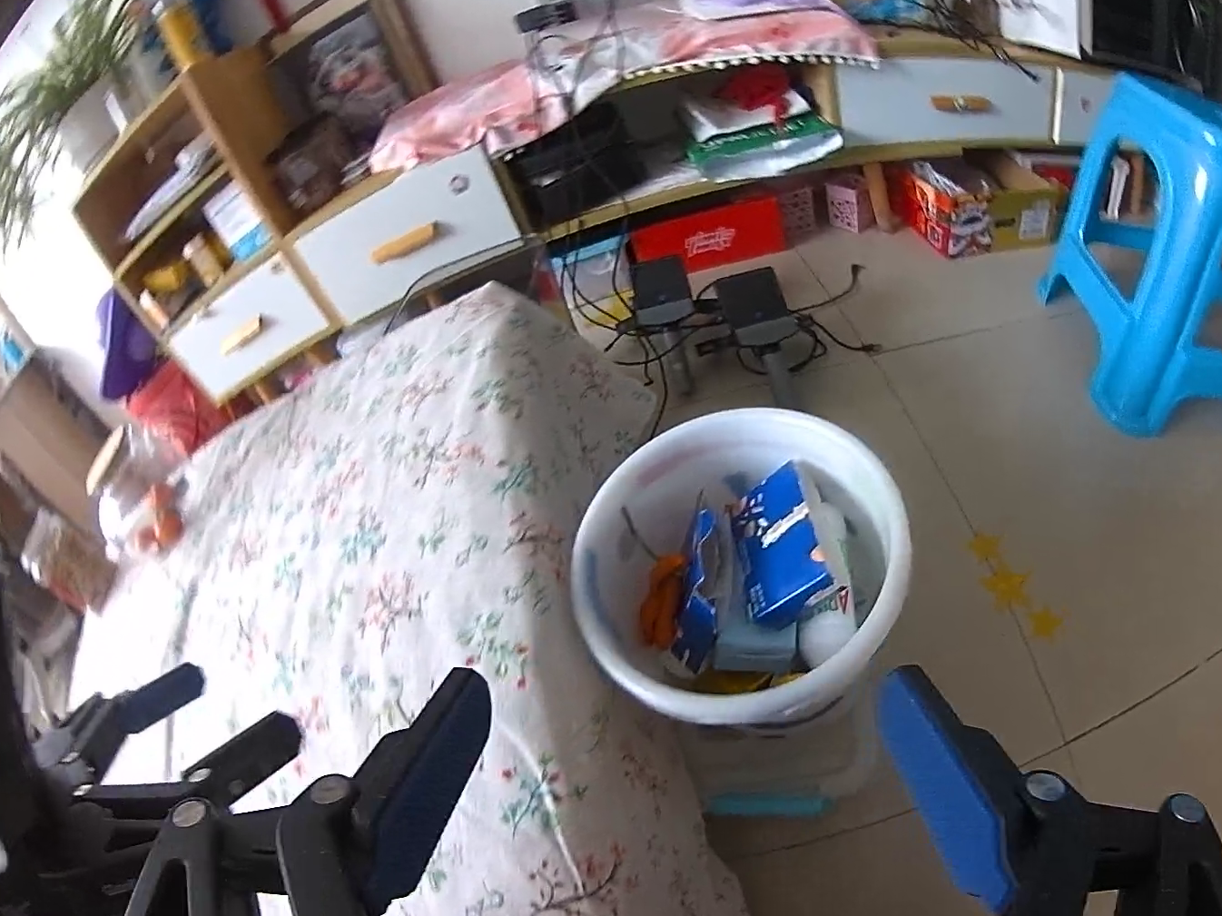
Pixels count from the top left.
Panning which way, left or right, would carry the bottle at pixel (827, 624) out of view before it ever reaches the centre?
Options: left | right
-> left
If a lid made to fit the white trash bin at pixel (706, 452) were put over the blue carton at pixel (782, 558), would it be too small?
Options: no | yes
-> no
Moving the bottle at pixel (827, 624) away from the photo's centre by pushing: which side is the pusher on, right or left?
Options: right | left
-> left
